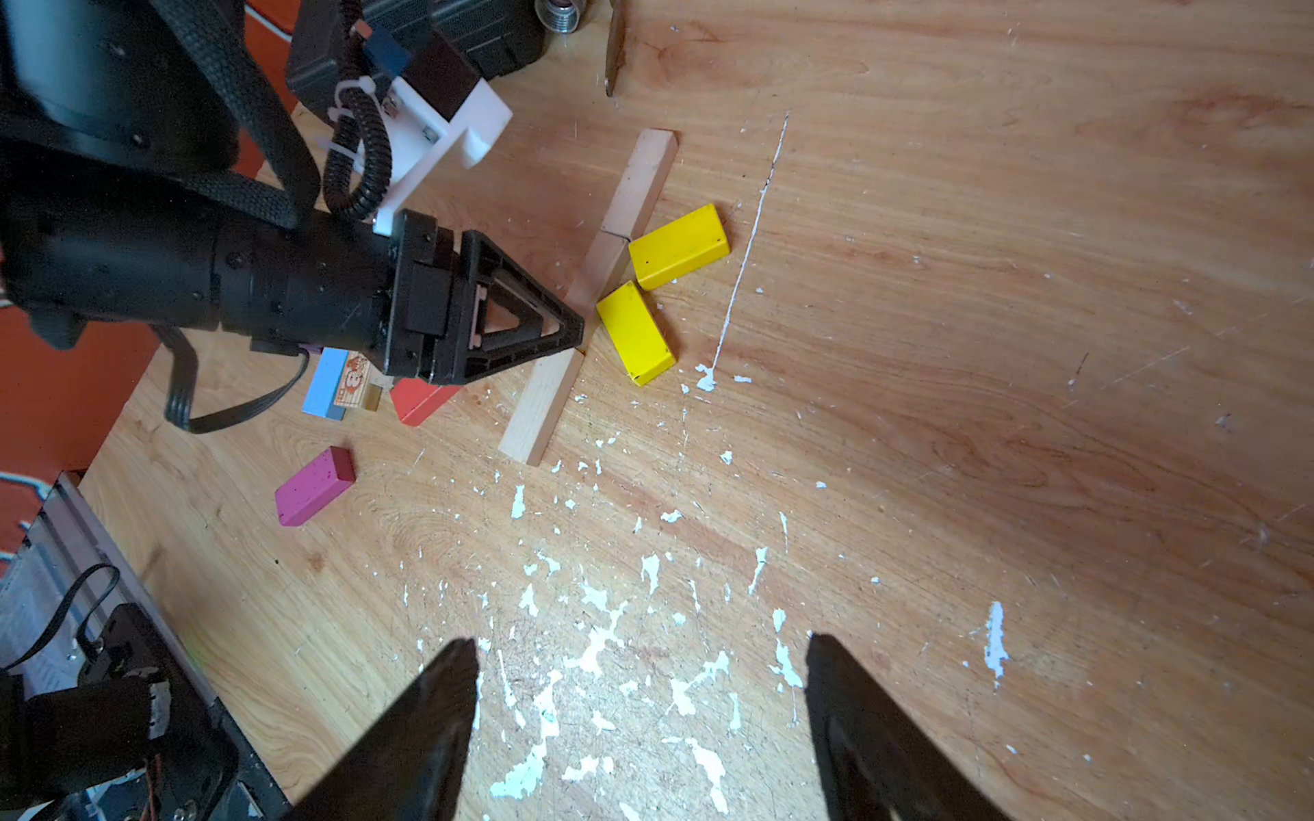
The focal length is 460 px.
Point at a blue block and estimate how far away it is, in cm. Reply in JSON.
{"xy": [330, 366], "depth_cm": 37.1}
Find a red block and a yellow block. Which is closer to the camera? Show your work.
Red block: at (417, 397), depth ≈ 33.0 cm
Yellow block: at (686, 243), depth ≈ 28.7 cm
Comparison: 28.7 < 33.0
Closer: yellow block
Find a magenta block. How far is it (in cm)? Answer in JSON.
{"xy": [326, 477], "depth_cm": 33.9}
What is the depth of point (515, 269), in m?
0.231
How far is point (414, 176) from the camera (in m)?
0.209
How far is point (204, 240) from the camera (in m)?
0.157
